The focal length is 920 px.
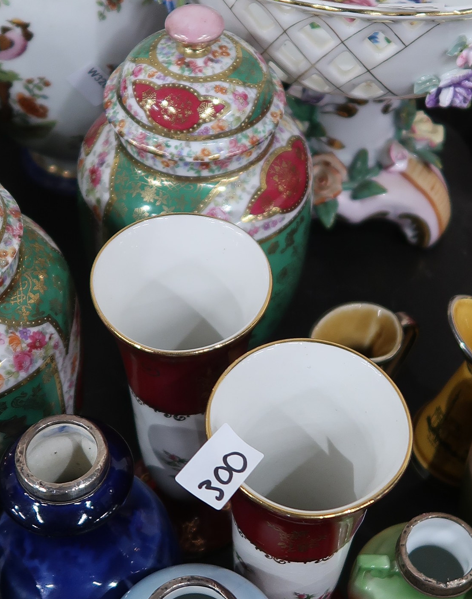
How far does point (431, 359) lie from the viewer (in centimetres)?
100

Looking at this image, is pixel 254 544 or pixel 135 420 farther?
pixel 135 420

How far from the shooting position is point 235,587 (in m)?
0.61

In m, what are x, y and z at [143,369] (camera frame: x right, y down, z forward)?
(-0.07, 0.05, 0.67)

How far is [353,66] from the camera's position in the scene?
0.80 metres

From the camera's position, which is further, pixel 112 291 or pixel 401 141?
pixel 401 141

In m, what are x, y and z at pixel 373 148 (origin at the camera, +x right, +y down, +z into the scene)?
(0.15, -0.17, 1.01)

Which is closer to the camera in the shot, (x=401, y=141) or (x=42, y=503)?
(x=42, y=503)

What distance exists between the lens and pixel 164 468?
0.79 metres

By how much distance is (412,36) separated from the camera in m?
0.76

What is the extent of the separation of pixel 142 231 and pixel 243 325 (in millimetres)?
111

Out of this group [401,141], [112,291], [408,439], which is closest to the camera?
[408,439]

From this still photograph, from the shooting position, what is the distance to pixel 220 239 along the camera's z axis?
72 centimetres

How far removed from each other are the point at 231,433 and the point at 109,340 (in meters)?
0.45

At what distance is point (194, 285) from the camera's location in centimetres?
75

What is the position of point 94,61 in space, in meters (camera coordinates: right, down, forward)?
(-0.14, -0.24, 0.93)

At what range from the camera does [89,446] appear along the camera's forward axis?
654 mm

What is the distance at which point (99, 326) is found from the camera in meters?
1.04

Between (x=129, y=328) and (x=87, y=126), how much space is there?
316 mm

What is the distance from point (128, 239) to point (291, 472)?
0.22 meters

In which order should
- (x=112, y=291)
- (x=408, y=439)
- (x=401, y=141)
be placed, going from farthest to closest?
(x=401, y=141), (x=112, y=291), (x=408, y=439)

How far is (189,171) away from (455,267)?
47cm

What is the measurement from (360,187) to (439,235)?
0.13m
